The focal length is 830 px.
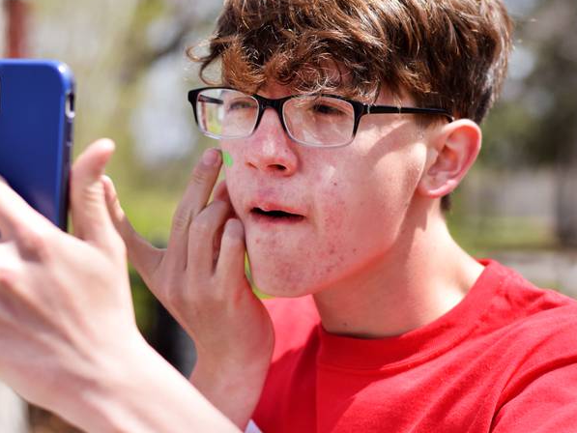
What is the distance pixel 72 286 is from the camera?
105cm

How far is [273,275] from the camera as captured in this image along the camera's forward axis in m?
1.56

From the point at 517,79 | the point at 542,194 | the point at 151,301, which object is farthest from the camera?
the point at 542,194

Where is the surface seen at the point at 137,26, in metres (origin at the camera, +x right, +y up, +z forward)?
(-1.36, 1.71, 7.47)

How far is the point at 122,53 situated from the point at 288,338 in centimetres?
590

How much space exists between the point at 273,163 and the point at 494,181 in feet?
121

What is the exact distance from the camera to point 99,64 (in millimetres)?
7315

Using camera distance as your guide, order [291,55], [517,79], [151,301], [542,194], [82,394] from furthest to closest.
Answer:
[542,194], [517,79], [151,301], [291,55], [82,394]

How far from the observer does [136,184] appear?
9.16 metres

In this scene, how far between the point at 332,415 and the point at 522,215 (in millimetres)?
44196

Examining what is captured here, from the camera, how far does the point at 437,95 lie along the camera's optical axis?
1663 millimetres

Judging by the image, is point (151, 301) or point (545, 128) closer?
point (151, 301)

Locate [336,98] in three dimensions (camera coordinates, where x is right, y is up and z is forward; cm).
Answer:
(9, 22, 154)

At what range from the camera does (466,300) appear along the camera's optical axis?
1.64 m

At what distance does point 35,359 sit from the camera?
1046 mm

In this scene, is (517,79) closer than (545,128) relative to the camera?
Yes

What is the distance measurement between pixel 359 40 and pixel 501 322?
0.60m

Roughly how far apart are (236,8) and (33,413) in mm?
6282

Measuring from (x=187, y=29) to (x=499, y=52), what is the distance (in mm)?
6792

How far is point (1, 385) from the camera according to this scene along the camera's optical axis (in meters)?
4.54

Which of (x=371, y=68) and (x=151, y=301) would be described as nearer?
(x=371, y=68)

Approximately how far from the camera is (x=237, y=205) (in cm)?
164

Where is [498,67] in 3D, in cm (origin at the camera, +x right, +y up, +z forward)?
(48, 34, 189)
